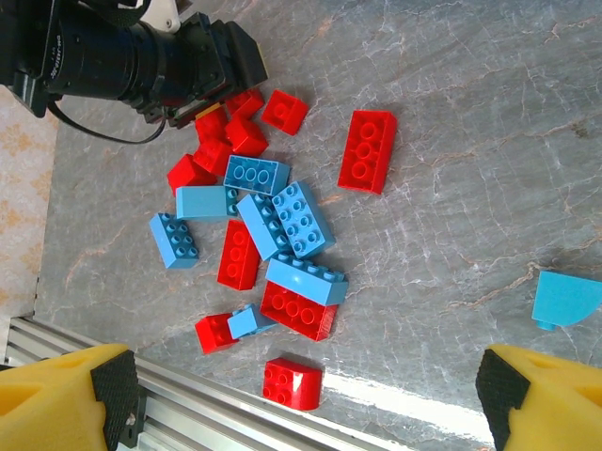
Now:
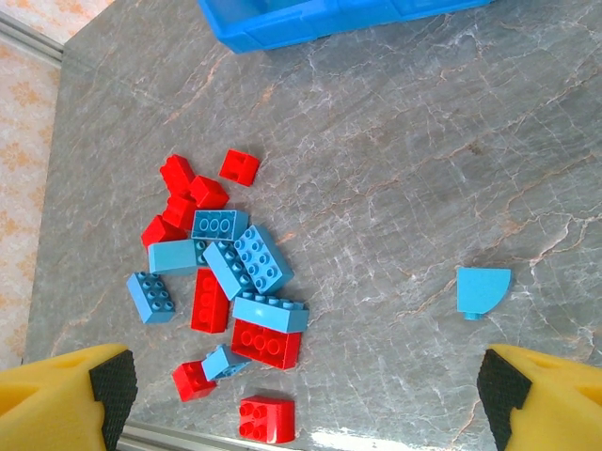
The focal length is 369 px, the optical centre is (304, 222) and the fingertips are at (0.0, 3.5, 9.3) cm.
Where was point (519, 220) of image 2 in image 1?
out of view
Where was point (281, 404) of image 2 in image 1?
[308, 373]
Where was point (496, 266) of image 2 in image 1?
[582, 272]
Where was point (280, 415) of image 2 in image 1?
[306, 384]
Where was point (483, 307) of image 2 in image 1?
[565, 319]
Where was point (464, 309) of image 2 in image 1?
[540, 318]
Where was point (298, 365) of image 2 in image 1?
[330, 337]
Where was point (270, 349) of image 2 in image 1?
[303, 318]
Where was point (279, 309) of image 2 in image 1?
[320, 280]
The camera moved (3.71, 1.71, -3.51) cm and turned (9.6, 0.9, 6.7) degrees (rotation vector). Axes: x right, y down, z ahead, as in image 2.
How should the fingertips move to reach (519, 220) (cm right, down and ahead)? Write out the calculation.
Match in image 1: out of view, so can't triangulate
Depth ≈ 25.5 cm
Right of the camera = (x − centre x) × depth / focal length = (519 − 304) × 25.5 / 369 = 14.9 cm
Down from the camera = (y − centre y) × depth / focal length = (220 − 222) × 25.5 / 369 = -0.1 cm
Offset = (right, down, depth) − fingertips = (14.9, -0.1, 25.5) − (0.0, 3.5, 9.3) = (14.9, -3.6, 16.2) cm
Would the fingertips close on that exact spot? no
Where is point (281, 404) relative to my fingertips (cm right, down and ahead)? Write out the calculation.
Match in image 1: (308, 373)
Lens distortion: small
With the camera's turn undone = (308, 373) rotated by (-9.6, -0.9, -6.7) degrees = (325, 450)
Parallax in y = 450 − 404 = 46 px
Pixels from centre = 450 − 222 = 228 px
Depth = (focal length × move down − pixels from centre × move ahead) / parallax = (369 × 1.71 − 228 × (-3.51)) / 46 = (630.99 − (-800.28)) / 46 = 1431.27 / 46 = 31.1 cm
Right of the camera ≈ -2.0 cm
Down from the camera ≈ 15.5 cm
Offset = (right, down, depth) − fingertips = (-2.0, 15.5, 31.1) − (0.0, 3.5, 9.3) = (-2.0, 12.0, 21.8) cm
Would the fingertips close on that exact spot? no
